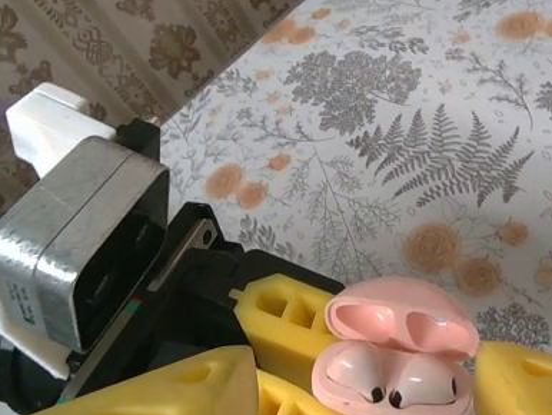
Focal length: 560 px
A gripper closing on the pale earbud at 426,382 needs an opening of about 16 mm.
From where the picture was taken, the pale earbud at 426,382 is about 153 mm away.
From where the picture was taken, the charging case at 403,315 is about 164 mm away.
